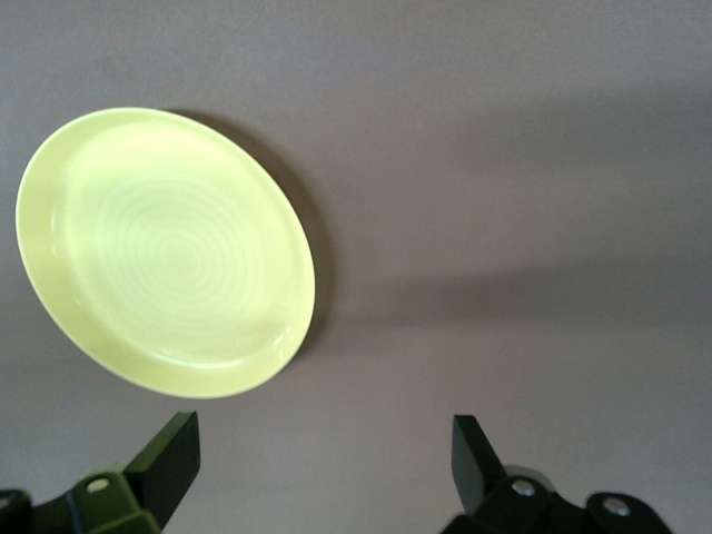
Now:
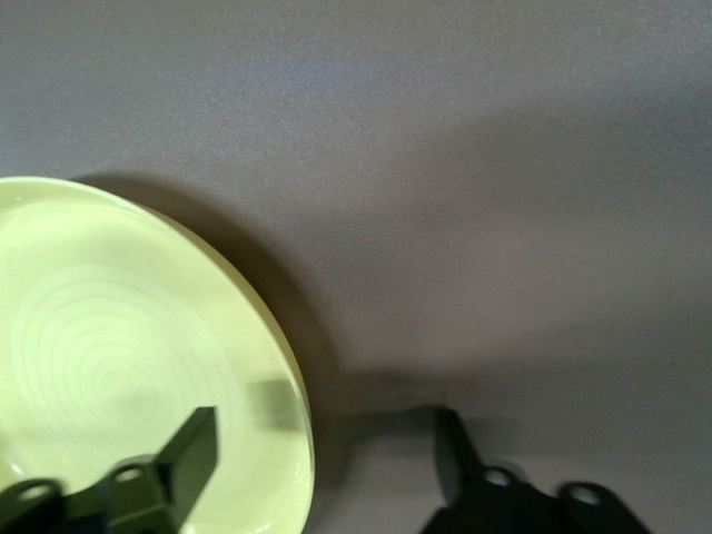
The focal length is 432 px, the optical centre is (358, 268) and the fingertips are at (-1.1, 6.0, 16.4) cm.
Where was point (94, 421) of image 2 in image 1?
[153, 278]
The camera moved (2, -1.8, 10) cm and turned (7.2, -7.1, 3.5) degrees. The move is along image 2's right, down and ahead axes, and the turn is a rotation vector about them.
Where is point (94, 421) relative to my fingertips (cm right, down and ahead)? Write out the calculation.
Match in image 1: (153, 278)
Lens distortion: small
Corrected for the turn = (153, 278) rotated by (-7.2, 7.1, -3.5) degrees = (216, 341)
Shift in x = 216 - 94 = 122 px
Pixels from centre = 216 - 358 = -142 px
Depth = (focal length × move right - pixels from centre × move ahead) / shift = (432 × 2 - (-142) × 10) / 122 = (864 - (-1420)) / 122 = 2284 / 122 = 18.7 cm
Right of the camera ≈ -11.6 cm
Down from the camera ≈ 6.7 cm
Offset = (right, down, depth) - fingertips = (-11.6, 6.7, 18.7) - (-1.1, 6.0, 16.4) = (-10.5, 0.7, 2.3) cm
Is that point where the fingertips would close? no
